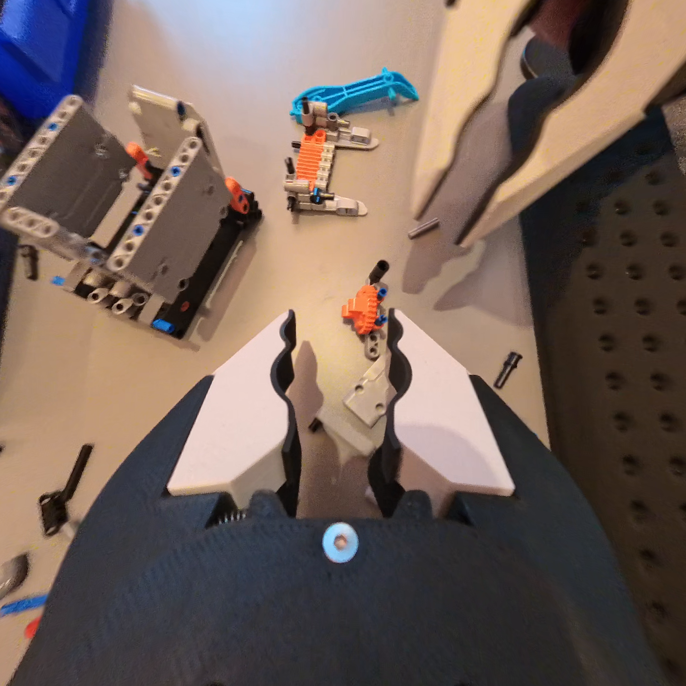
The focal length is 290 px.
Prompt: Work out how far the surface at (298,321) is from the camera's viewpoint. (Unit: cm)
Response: 18.8 centimeters.

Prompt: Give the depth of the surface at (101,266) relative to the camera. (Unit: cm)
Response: 13.5 centimeters.

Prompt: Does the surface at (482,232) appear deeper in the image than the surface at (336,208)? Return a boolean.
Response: False

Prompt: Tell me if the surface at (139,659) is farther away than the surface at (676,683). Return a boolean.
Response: False

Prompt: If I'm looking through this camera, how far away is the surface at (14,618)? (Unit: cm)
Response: 15.5 centimeters.

